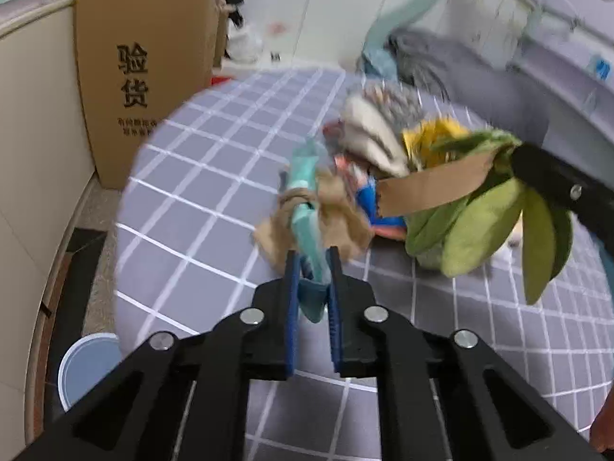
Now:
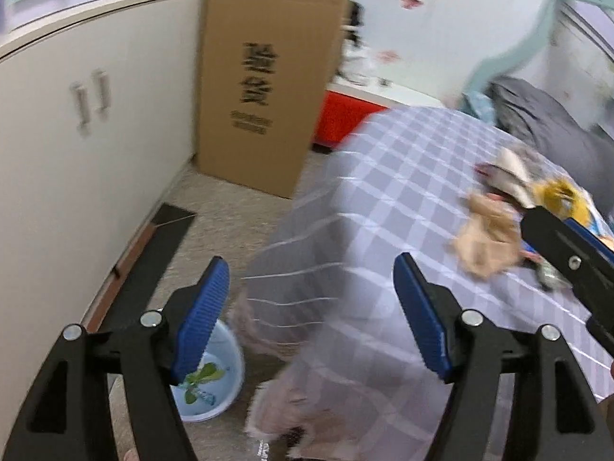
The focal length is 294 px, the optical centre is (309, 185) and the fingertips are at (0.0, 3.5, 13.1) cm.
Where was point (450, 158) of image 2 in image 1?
[284, 122]
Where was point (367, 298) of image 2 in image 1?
[129, 323]
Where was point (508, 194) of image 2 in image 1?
[355, 154]
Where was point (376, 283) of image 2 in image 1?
[141, 308]
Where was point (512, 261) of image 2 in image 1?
[352, 244]
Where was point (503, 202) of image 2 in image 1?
[351, 166]
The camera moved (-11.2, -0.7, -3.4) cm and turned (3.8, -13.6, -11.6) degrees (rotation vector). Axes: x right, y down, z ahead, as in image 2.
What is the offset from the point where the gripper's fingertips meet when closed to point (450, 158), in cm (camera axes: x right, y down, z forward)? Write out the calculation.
Same point in image 1: (284, 122)
Lens distortion: too large to triangulate
Depth ≈ 32.2 cm
Right of the camera ≈ 16.9 cm
Down from the camera ≈ -3.2 cm
From the fingertips = (right, down, depth) - fingertips = (16.9, -3.2, 32.2) - (0.0, 3.5, 13.1) = (16.9, -6.7, 19.1) cm
Is that point where the fingertips would close? no
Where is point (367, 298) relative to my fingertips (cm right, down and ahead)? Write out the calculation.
Same point in image 1: (129, 323)
Lens distortion: too large to triangulate
Depth ≈ 16.5 cm
Right of the camera ≈ 3.5 cm
Down from the camera ≈ 6.8 cm
From the fingertips = (right, down, depth) - fingertips = (3.5, 6.8, 16.5) - (0.0, 3.5, 13.1) = (3.5, 3.3, 3.4) cm
Is that point where the fingertips would close? no
